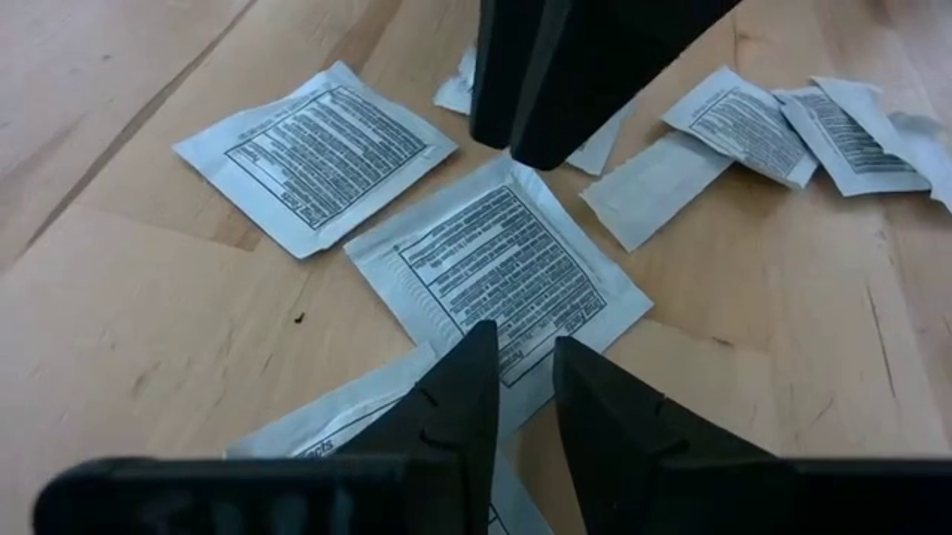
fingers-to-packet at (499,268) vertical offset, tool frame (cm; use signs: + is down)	-1.5
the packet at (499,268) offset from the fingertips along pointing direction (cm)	1.7
